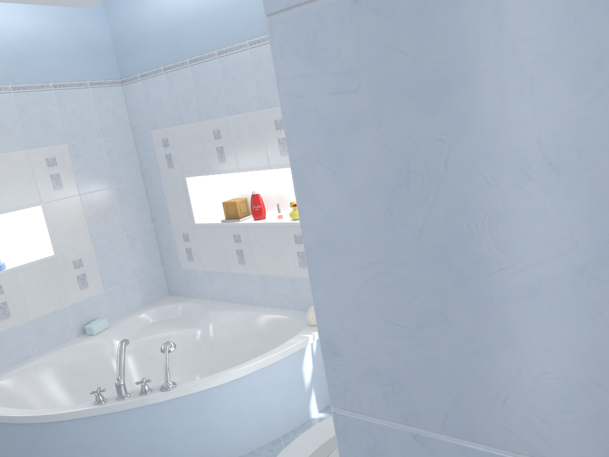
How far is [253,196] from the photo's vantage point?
3289 mm

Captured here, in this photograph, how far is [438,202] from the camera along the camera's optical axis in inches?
14.1

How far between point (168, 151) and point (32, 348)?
1495mm

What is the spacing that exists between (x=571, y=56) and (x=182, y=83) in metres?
3.26

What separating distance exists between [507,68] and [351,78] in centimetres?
11

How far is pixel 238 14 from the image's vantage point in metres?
2.91

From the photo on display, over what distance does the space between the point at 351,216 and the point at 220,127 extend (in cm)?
293

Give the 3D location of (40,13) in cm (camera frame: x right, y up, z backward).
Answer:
(-162, 132, -324)

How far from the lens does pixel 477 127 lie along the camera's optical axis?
0.33 m

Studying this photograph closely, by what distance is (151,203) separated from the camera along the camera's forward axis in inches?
151

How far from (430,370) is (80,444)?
2549 millimetres

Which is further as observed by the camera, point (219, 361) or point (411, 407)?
point (219, 361)

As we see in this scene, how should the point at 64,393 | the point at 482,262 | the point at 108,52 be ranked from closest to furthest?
the point at 482,262 < the point at 64,393 < the point at 108,52

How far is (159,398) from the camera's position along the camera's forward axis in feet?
8.10

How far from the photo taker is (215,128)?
3.24 m

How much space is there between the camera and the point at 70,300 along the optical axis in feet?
11.1

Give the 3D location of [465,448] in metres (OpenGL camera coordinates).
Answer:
(0.12, -0.17, -0.40)

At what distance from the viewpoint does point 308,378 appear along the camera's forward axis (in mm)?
2847

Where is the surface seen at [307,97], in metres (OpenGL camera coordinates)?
(0.00, 0.10, -0.40)

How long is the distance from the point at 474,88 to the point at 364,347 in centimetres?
22

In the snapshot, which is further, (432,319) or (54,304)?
(54,304)

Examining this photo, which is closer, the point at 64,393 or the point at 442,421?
the point at 442,421

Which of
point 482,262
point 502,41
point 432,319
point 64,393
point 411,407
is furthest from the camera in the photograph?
point 64,393
